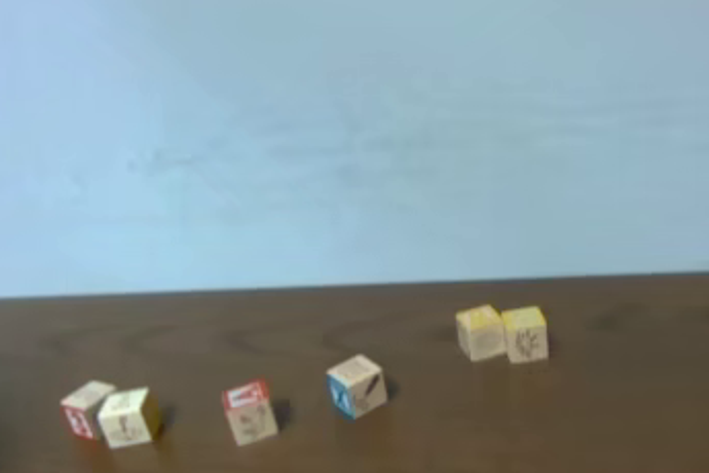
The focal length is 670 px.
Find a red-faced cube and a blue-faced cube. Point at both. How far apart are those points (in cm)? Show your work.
Red-faced cube: pixel (245, 402), depth ≈ 45.4 cm
Blue-faced cube: pixel (356, 381), depth ≈ 45.8 cm
Offset in the image plane ≈ 7.7 cm
Depth offset = 45.8 − 45.4 = 0.4 cm
Straight-line distance = √(offset in the image plane² + depth offset²) = √(7.7² + 0.4²) = 7.7 cm
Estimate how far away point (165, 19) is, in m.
0.572
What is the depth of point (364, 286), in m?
0.662
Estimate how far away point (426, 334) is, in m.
0.564
